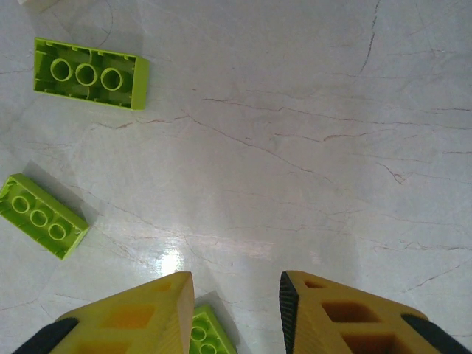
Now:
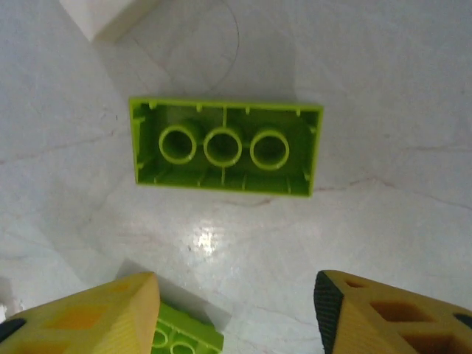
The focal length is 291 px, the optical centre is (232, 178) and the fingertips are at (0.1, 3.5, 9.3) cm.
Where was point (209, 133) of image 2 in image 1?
[79, 65]
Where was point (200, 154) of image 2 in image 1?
[74, 77]
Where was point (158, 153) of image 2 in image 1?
[50, 74]
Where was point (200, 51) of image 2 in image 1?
[90, 25]
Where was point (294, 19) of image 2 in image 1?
[143, 14]
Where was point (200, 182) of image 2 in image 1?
[71, 94]
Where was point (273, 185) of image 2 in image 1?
[113, 101]
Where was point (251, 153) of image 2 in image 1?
[101, 79]
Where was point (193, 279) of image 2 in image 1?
[75, 180]
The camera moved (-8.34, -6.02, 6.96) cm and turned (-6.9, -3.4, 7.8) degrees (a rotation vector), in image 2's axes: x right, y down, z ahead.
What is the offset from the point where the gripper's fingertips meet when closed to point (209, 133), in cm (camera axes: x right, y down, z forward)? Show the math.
Same point in image 1: (79, 65)
Lens distortion: small
Corrected for the turn = (79, 65) rotated by (6.9, 3.4, -7.8) degrees = (77, 49)
Disparity in x = 77 − 209 = -132 px
Pixels from centre = 77 − 232 = -155 px
Depth = (focal length × move right − pixels from centre × move ahead) ÷ disparity = (291 × (-8.34) − (-155) × 6.96) ÷ (-132) = (-2426.94 − (-1078.8)) ÷ (-132) = -1348.14 ÷ (-132) = 10.2 cm
Right of the camera = (x − centre x) × depth ÷ focal length = (209 − 232) × 10.2 ÷ 291 = -0.8 cm
Down from the camera = (y − centre y) × depth ÷ focal length = (133 − 178) × 10.2 ÷ 291 = -1.6 cm
Offset = (right, down, depth) − fingertips = (-0.8, -1.6, 10.2) − (0.1, 3.5, 9.3) = (-0.9, -5.1, 0.9) cm
Is that point where the fingertips would close? no
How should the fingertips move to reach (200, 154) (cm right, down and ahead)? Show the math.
Same point in image 1: (74, 77)
Lens distortion: small
Corrected for the turn = (74, 77) rotated by (6.9, 3.4, -7.8) degrees = (75, 62)
Disparity in x = 75 − 200 = -125 px
Pixels from centre = 75 − 232 = -157 px
Depth = (focal length × move right − pixels from centre × move ahead) ÷ disparity = (291 × (-8.34) − (-157) × 6.96) ÷ (-125) = (-2426.94 − (-1092.72)) ÷ (-125) = -1334.22 ÷ (-125) = 10.7 cm
Right of the camera = (x − centre x) × depth ÷ focal length = (200 − 232) × 10.7 ÷ 291 = -1.2 cm
Down from the camera = (y − centre y) × depth ÷ focal length = (154 − 178) × 10.7 ÷ 291 = -0.9 cm
Offset = (right, down, depth) − fingertips = (-1.2, -0.9, 10.7) − (0.1, 3.5, 9.3) = (-1.3, -4.4, 1.4) cm
Is that point where the fingertips would close? no
